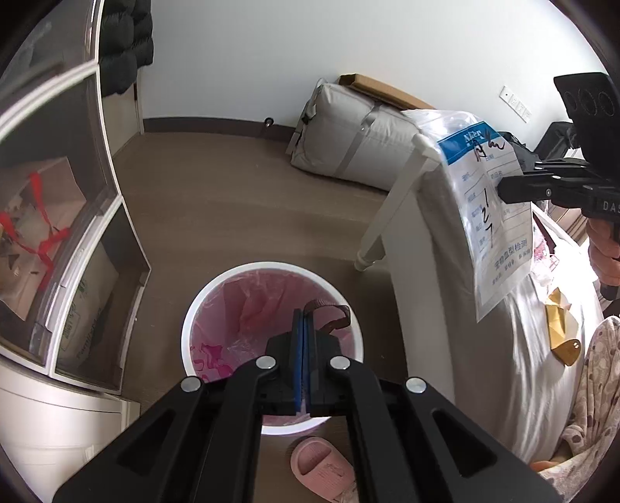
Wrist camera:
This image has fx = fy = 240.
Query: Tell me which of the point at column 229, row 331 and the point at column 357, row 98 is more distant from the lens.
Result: point at column 357, row 98
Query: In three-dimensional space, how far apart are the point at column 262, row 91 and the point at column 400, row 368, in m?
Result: 1.267
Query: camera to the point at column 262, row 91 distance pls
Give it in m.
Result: 0.925
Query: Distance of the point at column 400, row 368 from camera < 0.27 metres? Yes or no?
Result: no
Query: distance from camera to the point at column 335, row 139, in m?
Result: 0.820
